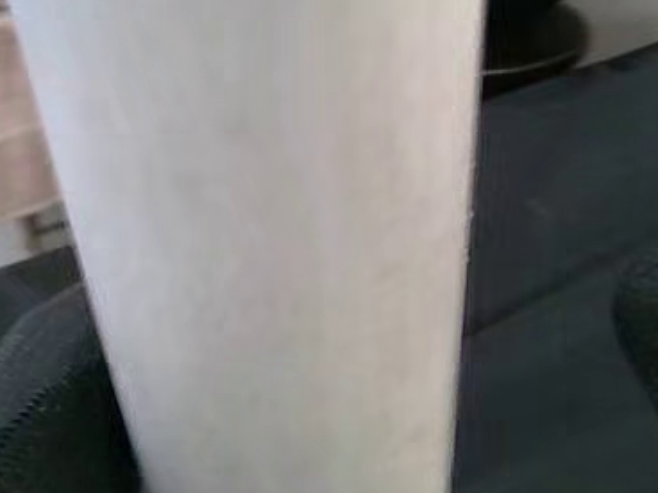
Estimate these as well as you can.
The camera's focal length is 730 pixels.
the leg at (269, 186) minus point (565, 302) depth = -0.30 meters.
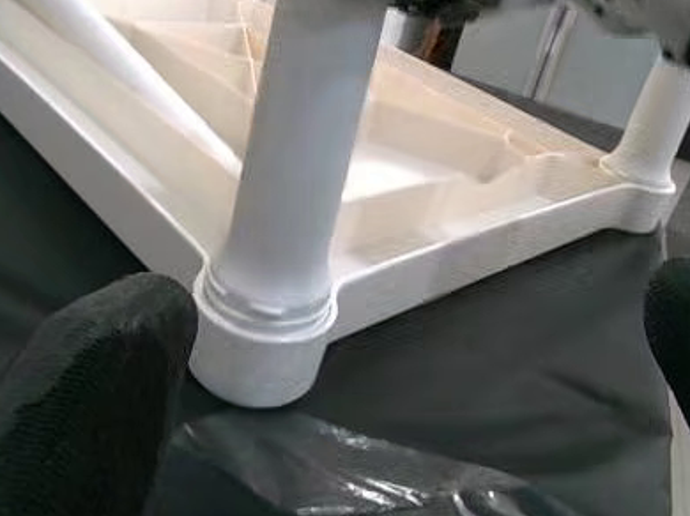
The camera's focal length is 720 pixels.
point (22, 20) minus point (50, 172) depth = 0.11 meters.
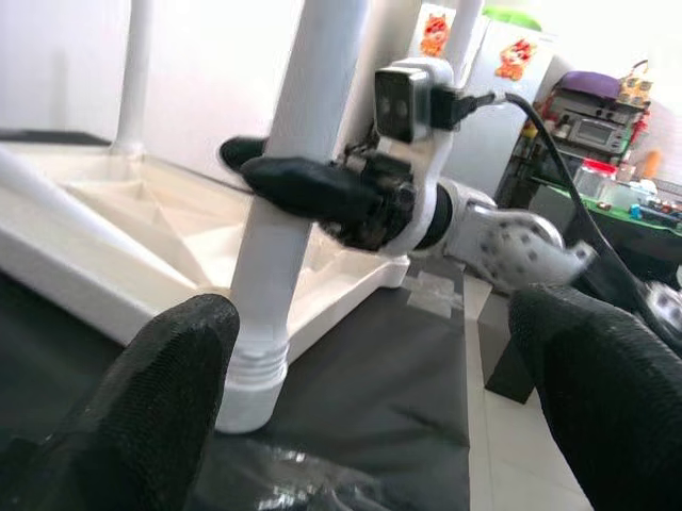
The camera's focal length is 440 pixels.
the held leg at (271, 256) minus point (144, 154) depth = -0.43 meters.
